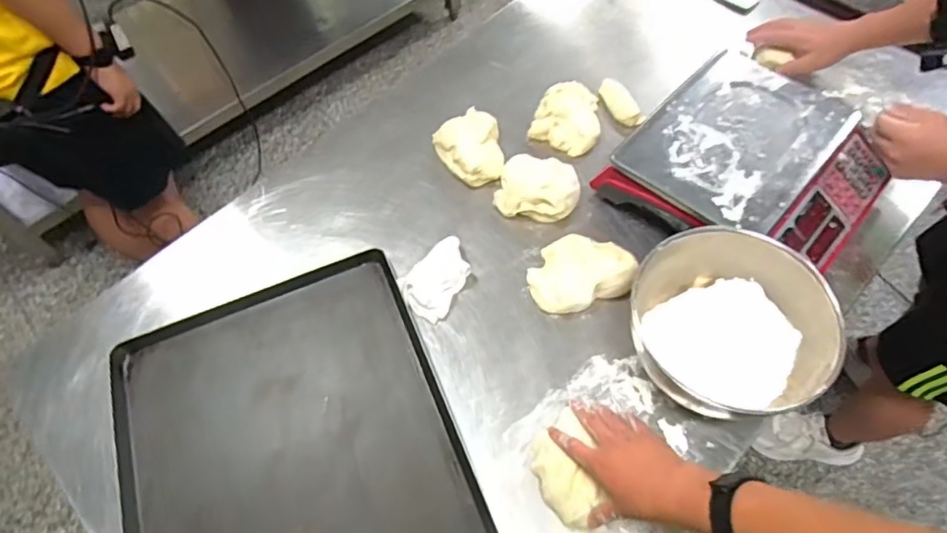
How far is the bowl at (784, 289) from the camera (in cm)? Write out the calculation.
Edges: (630, 325), (844, 325)
True size ≈ 26.3 cm
Size in the image = 844 - 630 = 214 px
Focal length ≈ 580 px
Depth = focal length · true size / size in the image = 580 · 26.3 / 214 = 71.3 cm
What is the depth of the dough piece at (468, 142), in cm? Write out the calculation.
Edges: (455, 117), (492, 182)
True size ≈ 12.0 cm
Size in the image = √((492 - 455)² + (182 - 117)²) = 75 px
Depth = focal length · true size / size in the image = 580 · 12.0 / 75 = 92.8 cm
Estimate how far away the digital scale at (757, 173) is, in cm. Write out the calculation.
Edges: (649, 115), (866, 215)
True size ≈ 34.4 cm
Size in the image = √((866 - 649)² + (215 - 115)²) = 239 px
Depth = focal length · true size / size in the image = 580 · 34.4 / 239 = 83.5 cm
